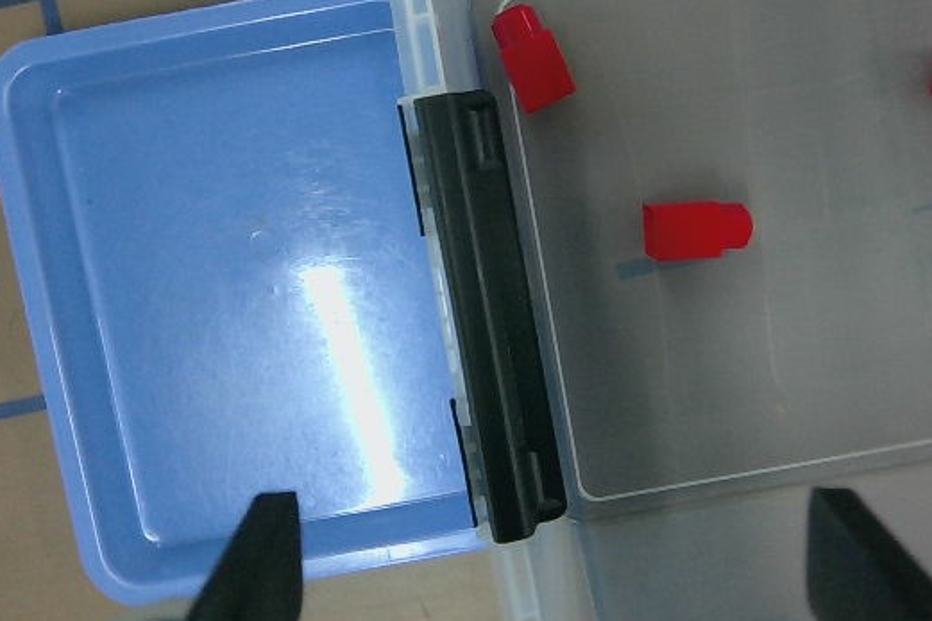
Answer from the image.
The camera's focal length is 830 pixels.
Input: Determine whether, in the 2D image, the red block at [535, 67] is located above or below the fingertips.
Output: Above
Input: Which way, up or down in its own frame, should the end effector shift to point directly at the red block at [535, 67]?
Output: up
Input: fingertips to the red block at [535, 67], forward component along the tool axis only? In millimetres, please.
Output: 307
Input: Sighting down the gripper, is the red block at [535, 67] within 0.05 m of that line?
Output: Nope
